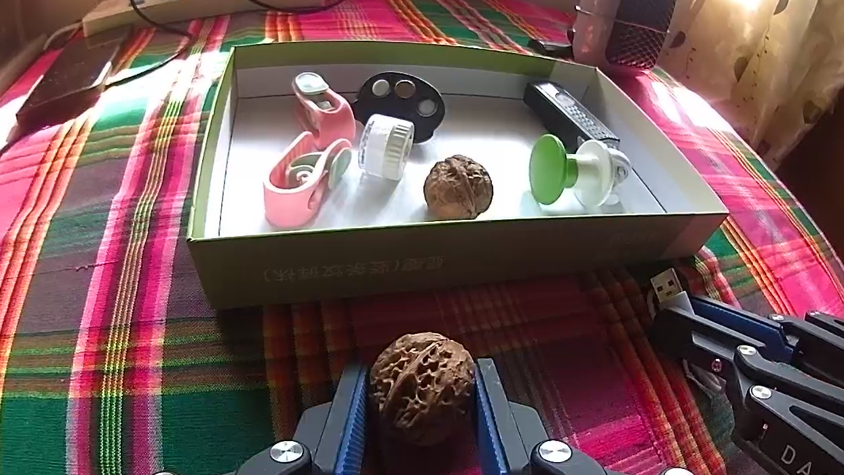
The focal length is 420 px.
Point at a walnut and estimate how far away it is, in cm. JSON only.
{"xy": [423, 378], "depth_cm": 10.7}
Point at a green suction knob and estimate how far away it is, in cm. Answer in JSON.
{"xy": [551, 170], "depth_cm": 18.2}
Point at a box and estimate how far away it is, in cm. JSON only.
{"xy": [370, 241], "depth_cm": 12.4}
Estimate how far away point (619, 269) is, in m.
0.182
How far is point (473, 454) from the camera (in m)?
0.120
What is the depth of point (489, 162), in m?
0.211
